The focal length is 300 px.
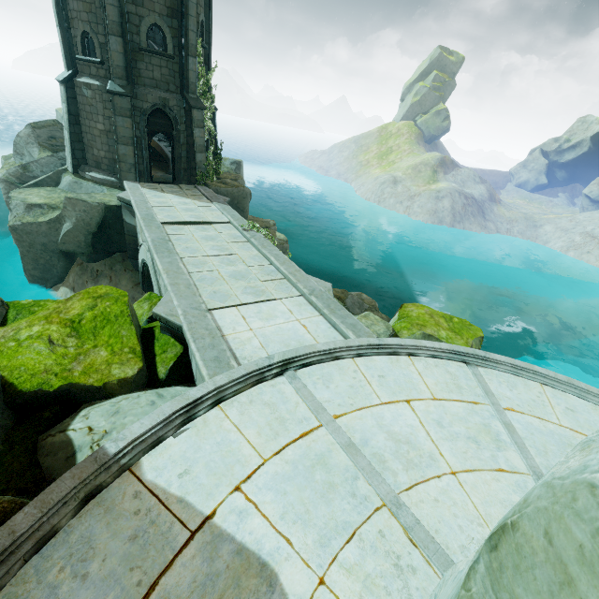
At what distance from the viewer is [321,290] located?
29.2ft

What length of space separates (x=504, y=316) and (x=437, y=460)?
1321 inches

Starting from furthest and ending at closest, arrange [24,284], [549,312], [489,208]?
[489,208] > [549,312] > [24,284]

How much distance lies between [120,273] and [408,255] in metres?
33.1

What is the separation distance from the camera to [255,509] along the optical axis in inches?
153

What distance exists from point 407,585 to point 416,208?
4558 centimetres

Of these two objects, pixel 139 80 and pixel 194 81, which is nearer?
pixel 139 80

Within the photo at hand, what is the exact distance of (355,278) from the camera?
37.8 meters

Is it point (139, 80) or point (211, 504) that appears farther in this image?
point (139, 80)

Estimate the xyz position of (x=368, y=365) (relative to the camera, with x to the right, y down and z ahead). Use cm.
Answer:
(153, 146, 664)

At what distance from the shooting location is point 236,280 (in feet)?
29.3

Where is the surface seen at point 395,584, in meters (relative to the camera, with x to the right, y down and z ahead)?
(1.11, 3.31, 3.48)

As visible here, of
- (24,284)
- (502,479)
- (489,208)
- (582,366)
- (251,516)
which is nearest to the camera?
(251,516)

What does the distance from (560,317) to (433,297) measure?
13223 millimetres

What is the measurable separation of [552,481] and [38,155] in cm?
2399

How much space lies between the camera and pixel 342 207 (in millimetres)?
51906

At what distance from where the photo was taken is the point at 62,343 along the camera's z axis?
6.04m

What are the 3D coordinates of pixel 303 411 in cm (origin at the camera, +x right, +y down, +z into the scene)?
(7, 198, 531)

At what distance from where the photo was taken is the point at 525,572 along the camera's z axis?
79cm

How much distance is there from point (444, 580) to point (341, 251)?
1605 inches

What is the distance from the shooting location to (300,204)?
184ft

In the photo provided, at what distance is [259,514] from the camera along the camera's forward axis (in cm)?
385

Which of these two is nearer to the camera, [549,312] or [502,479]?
[502,479]
